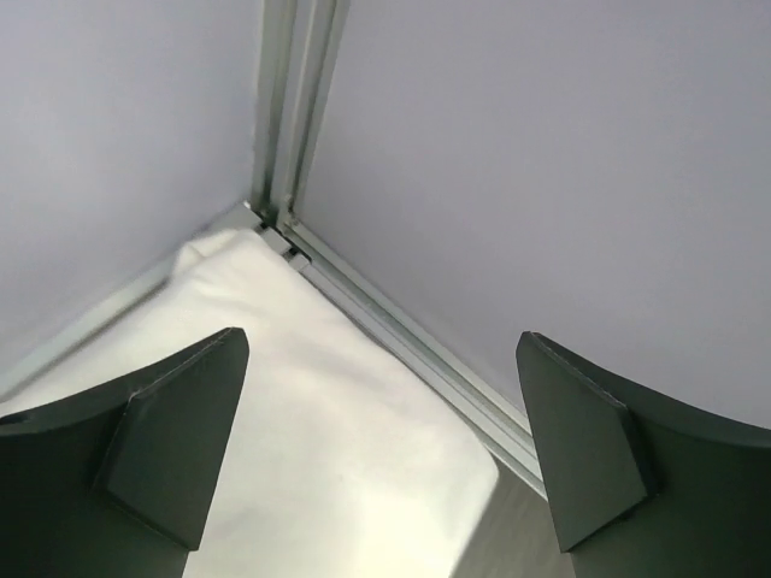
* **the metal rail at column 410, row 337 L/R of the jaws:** Right.
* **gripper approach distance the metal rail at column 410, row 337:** 10.7 cm.
